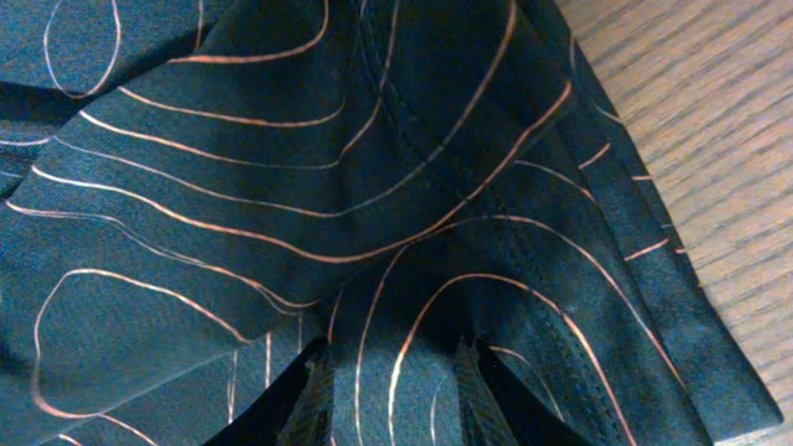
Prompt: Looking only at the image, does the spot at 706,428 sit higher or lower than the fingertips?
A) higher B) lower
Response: B

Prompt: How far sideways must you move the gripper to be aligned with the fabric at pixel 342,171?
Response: Left 1.1 centimeters.

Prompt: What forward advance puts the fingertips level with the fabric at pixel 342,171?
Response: 1.1 centimeters.

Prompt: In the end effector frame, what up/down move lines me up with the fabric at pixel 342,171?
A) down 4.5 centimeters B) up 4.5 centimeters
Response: B

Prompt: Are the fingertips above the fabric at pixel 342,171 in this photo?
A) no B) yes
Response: A

